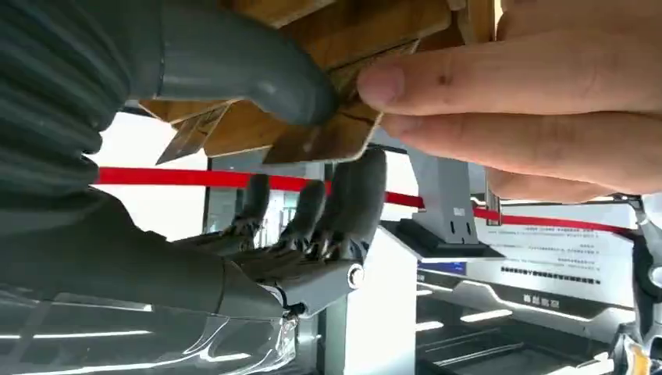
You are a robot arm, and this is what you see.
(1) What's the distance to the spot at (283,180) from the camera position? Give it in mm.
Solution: about 1121 mm
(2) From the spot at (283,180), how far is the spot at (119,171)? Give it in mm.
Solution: about 465 mm
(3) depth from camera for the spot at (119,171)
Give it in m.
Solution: about 0.865 m
